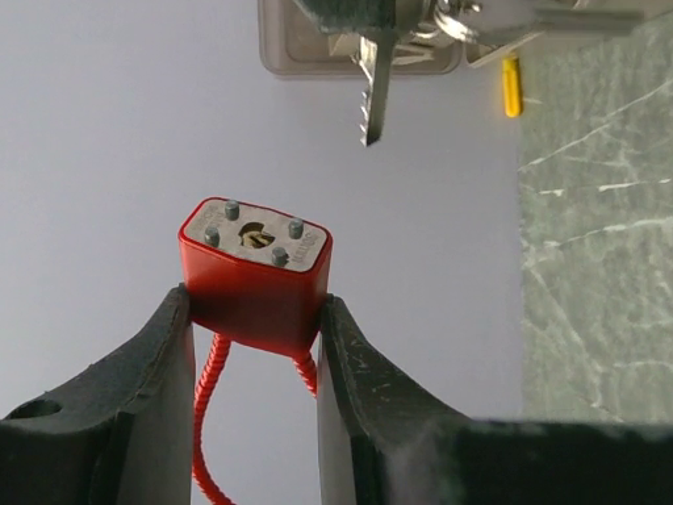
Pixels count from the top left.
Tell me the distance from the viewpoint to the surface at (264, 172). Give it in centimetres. about 68.5 centimetres
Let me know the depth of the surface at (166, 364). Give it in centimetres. about 9.2 centimetres
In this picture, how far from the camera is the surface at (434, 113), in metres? about 0.722 metres
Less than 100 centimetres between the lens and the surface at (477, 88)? yes
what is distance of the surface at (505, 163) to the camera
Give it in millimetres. about 742 millimetres
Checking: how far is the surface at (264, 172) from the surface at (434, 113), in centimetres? about 22.7 centimetres
